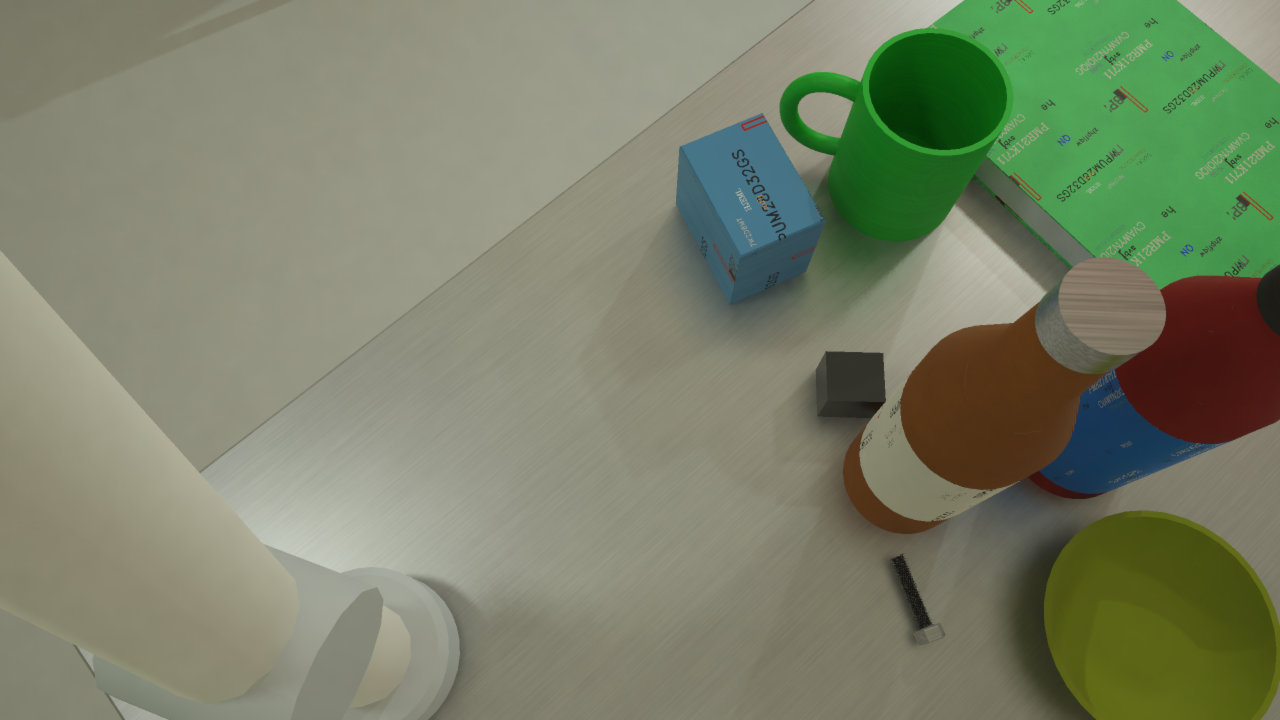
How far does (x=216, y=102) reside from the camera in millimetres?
1584

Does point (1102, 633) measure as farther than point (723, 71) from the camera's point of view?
No

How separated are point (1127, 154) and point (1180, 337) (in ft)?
0.70

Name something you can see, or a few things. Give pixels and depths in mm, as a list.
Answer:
- bottle [998, 399]: 317 mm
- block [850, 384]: 470 mm

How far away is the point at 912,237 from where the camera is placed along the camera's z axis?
0.53 meters

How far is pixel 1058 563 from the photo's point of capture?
0.44 metres

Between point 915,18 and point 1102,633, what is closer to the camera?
point 1102,633

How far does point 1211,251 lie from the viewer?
49.9 cm

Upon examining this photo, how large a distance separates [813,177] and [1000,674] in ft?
0.92

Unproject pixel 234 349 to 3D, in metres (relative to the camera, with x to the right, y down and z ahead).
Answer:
(-0.621, -0.016, 1.439)

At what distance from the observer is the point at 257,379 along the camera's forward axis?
1424 millimetres

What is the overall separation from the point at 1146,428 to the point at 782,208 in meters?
0.19

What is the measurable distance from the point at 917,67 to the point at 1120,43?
146 millimetres

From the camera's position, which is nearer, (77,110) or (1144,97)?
(1144,97)

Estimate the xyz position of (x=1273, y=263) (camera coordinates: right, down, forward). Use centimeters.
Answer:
(33.5, -5.1, 49.7)

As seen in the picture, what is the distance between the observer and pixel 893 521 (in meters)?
0.45

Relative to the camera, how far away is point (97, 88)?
1.59m

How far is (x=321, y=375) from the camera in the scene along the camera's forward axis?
142.5 cm
